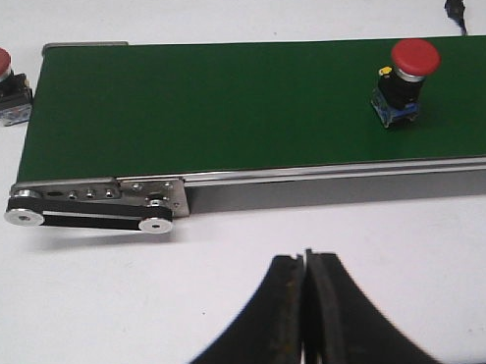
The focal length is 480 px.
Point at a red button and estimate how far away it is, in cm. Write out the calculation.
Position in the image: (415, 57)
Opposite edges: (392, 57), (440, 57)
Apparent size = 440 - 392 = 48 px
Real size ≈ 3.8 cm
Distance from the camera = focal length · real size / apparent size = 480 · 3.8 / 48 = 38.0 cm
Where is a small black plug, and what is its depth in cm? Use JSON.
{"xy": [455, 8], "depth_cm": 60.0}
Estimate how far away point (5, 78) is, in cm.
44.3
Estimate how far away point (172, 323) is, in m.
0.39
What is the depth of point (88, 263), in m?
0.42
